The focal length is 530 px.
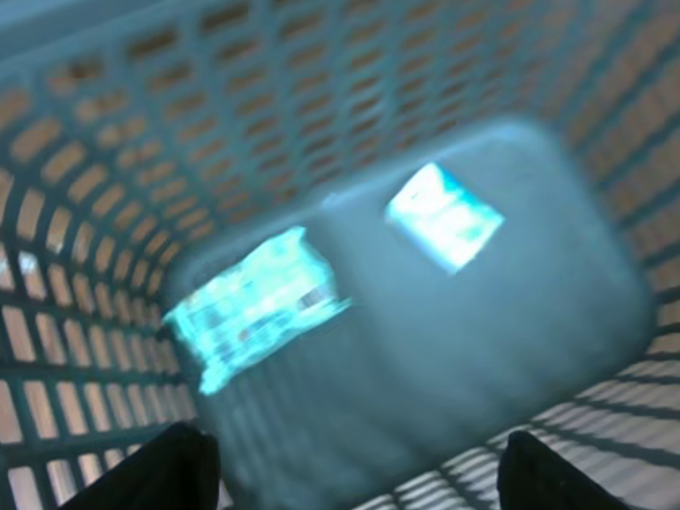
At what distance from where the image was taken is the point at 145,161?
31.4 cm

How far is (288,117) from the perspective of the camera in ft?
1.10

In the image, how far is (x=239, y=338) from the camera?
15.04 inches

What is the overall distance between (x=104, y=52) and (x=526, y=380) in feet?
1.14

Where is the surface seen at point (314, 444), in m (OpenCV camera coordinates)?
(-0.019, 0.140, 0.389)

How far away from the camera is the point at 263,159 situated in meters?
0.36

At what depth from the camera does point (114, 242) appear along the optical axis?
1.127ft

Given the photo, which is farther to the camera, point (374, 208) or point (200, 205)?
point (374, 208)

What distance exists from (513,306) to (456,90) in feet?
0.56

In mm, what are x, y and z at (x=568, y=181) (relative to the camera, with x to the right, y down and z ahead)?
(193, -62, 439)

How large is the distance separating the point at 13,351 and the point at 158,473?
0.613 feet

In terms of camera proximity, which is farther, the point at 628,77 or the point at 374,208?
the point at 374,208

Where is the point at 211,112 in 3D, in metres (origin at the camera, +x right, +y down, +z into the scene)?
(-0.072, -0.080, 0.302)

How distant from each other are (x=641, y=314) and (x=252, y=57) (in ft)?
1.13

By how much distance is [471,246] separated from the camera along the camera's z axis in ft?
1.34

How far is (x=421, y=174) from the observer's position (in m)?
0.42

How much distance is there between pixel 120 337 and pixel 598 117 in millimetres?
368

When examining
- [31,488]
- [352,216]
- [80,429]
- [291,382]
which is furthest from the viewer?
[352,216]

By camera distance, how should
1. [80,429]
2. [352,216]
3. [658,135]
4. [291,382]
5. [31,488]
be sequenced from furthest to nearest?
1. [352,216]
2. [291,382]
3. [658,135]
4. [80,429]
5. [31,488]

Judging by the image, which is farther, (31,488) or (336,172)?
(336,172)

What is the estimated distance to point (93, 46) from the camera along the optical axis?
232 mm

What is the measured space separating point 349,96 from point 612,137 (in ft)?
0.66

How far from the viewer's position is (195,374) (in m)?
0.39
